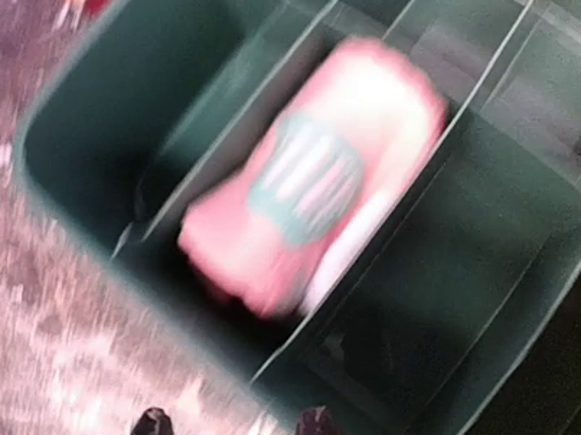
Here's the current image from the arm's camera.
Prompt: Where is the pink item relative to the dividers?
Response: It's in a compartment between two of the thin dividers.

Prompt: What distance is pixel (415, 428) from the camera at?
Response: 19.1 cm.

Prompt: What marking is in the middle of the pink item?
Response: It has a teal patch with whitish-pink stripes on it.

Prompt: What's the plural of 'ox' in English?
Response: Oxen

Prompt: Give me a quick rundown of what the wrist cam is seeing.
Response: A dark green container split by thin dividers fills most of the view, with a blurry pink item sitting in one of its compartments. The container rests on a pale, mottled pinkish surface, and two dark tips poke in at the bottom edge. The image is motion-blurred.

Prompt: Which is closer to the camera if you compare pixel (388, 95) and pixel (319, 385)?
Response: Pixel (388, 95).

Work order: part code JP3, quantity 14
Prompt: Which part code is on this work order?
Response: JP3

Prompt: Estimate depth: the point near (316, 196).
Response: 15.8 cm.

